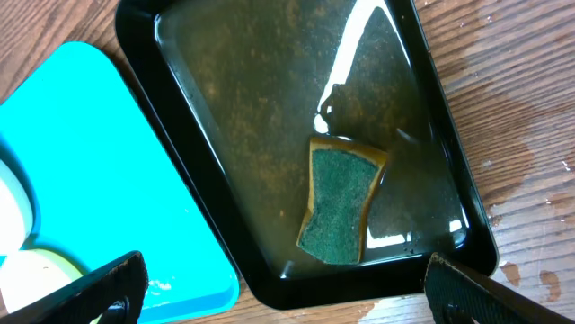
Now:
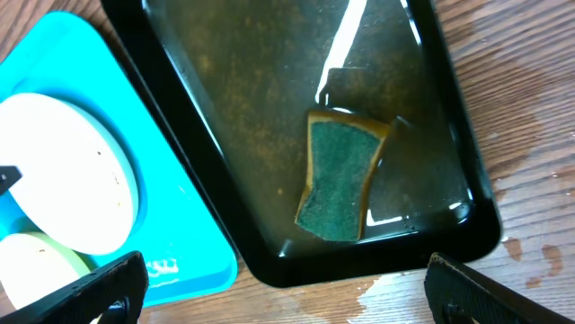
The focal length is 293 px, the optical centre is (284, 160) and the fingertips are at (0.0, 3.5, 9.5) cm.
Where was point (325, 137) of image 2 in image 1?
[325, 163]
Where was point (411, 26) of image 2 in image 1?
[405, 58]
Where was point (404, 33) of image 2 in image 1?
[399, 65]
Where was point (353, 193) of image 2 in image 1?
[353, 218]
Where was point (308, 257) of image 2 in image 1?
[309, 279]
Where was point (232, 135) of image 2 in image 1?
[236, 158]
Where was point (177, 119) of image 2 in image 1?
[184, 144]
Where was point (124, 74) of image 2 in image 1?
[134, 99]
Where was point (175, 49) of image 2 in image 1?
[184, 76]
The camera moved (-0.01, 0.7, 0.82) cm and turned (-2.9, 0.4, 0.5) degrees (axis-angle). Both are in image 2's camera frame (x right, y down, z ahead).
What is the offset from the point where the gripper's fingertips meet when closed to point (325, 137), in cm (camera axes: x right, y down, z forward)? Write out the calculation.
Same point in image 1: (325, 163)
Lens distortion: small
Without the rotation = (325, 163) rotated by (2.9, -0.4, -0.5) degrees = (323, 148)
Shift in y = 148 - 137 = 11 px
Pixels from centre = 148 - 160 = -12 px
Depth = (focal length * move down - pixels from centre * move ahead) / shift = (293 * 0.7 - (-12) * 0.82) / 11 = (205.1 - (-9.84)) / 11 = 214.94 / 11 = 19.5 cm
Right of the camera = (x - centre x) * depth / focal length = (325 - 284) * 19.5 / 293 = 2.7 cm
Down from the camera = (y - centre y) * depth / focal length = (137 - 160) * 19.5 / 293 = -1.5 cm
Offset = (right, down, depth) - fingertips = (2.7, -1.5, 19.5) - (0.0, 3.5, 9.5) = (2.7, -5.0, 10.0) cm
Is that point where the fingertips would close? no
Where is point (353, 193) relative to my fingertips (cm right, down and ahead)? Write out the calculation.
Same point in image 1: (353, 218)
Lens distortion: small
Without the rotation = (353, 218) rotated by (2.9, -0.4, -0.5) degrees = (351, 202)
Shift in y = 202 - 193 = 9 px, too small to triangulate
Depth by eye: about 20.7 cm
Right of the camera = (x - centre x) * depth / focal length = (353 - 284) * 20.7 / 293 = 4.9 cm
Down from the camera = (y - centre y) * depth / focal length = (193 - 160) * 20.7 / 293 = 2.3 cm
Offset = (right, down, depth) - fingertips = (4.9, 2.3, 20.7) - (0.0, 3.5, 9.5) = (4.9, -1.2, 11.2) cm
Is that point where the fingertips would close? no
